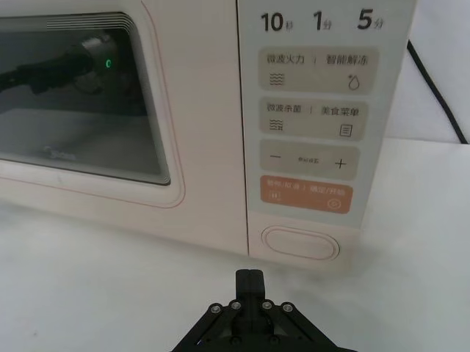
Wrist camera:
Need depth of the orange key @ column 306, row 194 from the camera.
That's 19.1 cm.
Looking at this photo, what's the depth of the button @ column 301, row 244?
21.7 cm or so.
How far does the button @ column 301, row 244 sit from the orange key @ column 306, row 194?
It's about 4.7 cm.
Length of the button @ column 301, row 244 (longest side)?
Somewhere around 5.6 cm.
